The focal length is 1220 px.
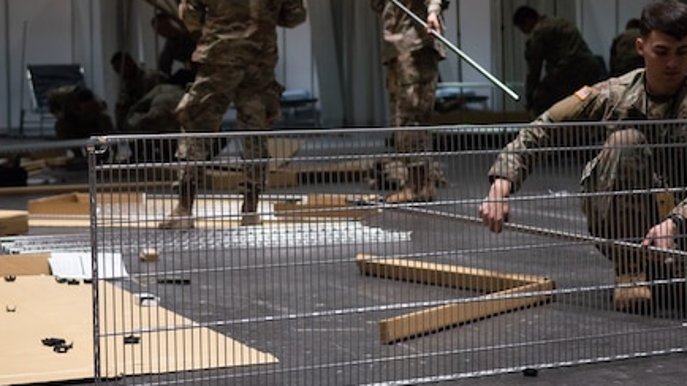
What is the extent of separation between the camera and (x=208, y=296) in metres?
4.03

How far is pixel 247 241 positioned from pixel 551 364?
96 centimetres

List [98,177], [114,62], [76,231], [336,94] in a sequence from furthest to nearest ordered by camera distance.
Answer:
[336,94] > [114,62] > [76,231] > [98,177]

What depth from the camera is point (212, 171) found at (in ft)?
11.3

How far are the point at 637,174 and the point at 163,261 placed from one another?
4.96ft

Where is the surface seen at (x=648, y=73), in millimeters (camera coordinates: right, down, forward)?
(1046, -413, 4249)

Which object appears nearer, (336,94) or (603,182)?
(603,182)

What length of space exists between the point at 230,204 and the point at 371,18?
42.7 ft

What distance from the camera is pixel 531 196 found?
11.7 feet

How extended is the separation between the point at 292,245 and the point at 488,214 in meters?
0.61

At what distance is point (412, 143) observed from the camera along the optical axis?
11.8 ft

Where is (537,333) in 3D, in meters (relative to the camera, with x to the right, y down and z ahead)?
(0.59, 0.43, 3.79)

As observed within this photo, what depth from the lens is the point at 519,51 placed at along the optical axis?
1646 cm

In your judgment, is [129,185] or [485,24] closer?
[129,185]

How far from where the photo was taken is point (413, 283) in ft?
13.8

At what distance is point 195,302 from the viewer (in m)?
3.79

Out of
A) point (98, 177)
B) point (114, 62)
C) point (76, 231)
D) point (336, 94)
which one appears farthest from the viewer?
point (336, 94)

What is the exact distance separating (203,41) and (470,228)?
369cm

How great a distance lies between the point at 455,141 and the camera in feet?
11.1

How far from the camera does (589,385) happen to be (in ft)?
11.0

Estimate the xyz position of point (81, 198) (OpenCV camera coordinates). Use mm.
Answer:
(-1664, 37, 7666)

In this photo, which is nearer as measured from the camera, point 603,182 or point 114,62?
point 603,182

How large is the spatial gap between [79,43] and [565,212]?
1548 cm
